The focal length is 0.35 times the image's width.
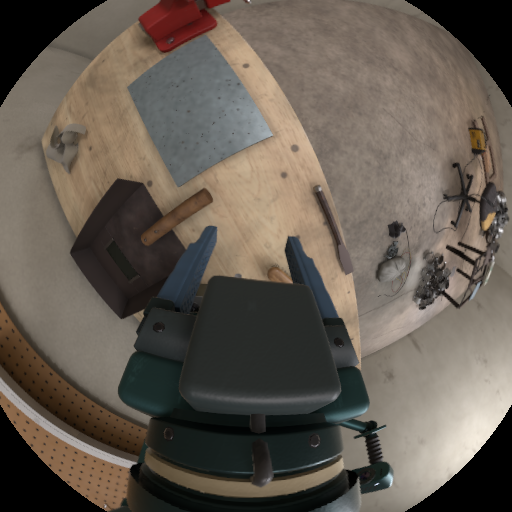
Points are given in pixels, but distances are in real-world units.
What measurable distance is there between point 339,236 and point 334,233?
0.042 ft

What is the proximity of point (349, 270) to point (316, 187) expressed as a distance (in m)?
0.200

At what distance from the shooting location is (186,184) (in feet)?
0.964

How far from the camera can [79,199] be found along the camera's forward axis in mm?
293

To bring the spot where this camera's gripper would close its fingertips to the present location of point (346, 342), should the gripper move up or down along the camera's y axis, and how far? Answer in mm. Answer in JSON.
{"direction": "down", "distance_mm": 51}

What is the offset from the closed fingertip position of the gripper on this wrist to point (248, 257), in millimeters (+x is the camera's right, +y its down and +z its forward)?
(-11, 19, 193)

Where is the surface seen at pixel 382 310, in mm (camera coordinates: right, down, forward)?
(1491, 642, 1668)

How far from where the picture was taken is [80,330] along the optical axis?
275mm

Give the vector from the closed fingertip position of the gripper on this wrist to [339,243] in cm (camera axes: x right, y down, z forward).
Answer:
(17.0, -0.8, 15.9)

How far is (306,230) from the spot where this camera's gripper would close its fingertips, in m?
0.195

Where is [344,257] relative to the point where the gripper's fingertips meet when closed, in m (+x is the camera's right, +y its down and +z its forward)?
(0.190, 0.020, 0.176)

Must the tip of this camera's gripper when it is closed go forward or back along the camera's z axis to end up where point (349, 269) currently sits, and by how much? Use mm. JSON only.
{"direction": "forward", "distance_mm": 192}

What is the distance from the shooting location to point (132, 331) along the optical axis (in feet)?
1.453

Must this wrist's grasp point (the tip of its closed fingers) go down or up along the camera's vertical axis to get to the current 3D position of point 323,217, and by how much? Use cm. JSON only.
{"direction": "up", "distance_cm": 5.7}

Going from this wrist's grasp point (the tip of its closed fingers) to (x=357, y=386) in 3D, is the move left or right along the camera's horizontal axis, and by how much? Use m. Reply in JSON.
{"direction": "right", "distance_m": 0.038}

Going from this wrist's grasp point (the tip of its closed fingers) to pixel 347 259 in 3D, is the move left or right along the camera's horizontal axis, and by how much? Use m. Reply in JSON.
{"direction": "right", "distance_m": 0.199}

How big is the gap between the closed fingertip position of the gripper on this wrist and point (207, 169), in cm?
19.6

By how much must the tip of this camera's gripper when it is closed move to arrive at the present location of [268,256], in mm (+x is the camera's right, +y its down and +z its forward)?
(29, 17, 191)

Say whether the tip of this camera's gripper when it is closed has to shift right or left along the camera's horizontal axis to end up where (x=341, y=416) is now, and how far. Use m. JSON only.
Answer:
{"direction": "right", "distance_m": 0.029}
